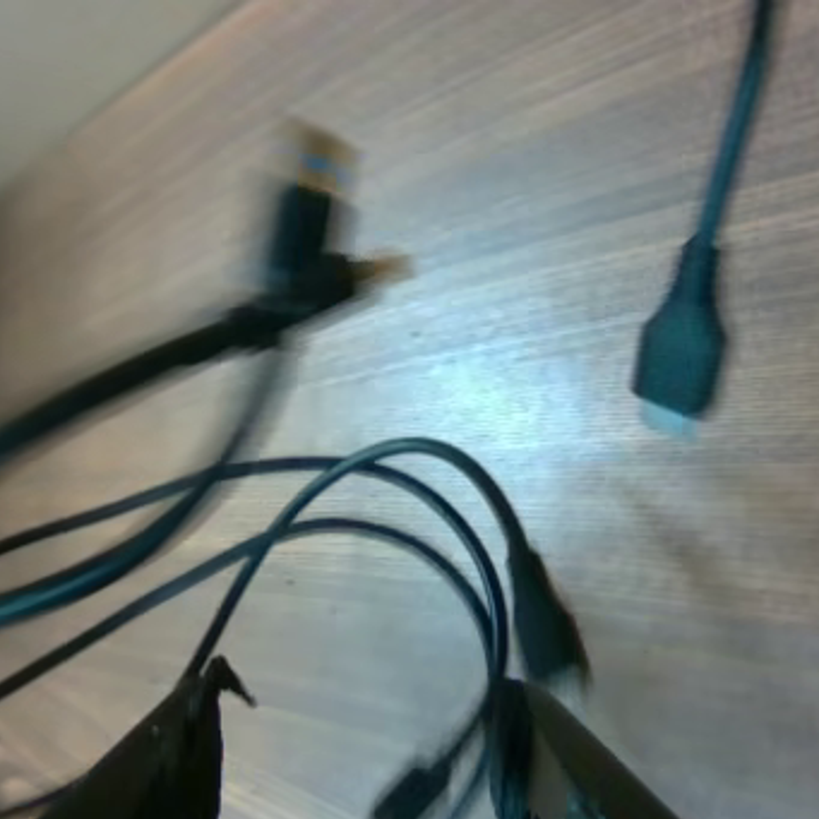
1. How wide is the connector at column 680, row 356 where the fingers would close on it in millimetres? Roughly is fine.
About 30 mm.
2. Give an estimate of the overall length of the connector at column 680, row 356. Give it in millimetres. Roughly is fine.
About 74 mm.
3. Estimate depth: the connector at column 680, row 356. Give it in millimetres. Roughly is fine.
About 296 mm.
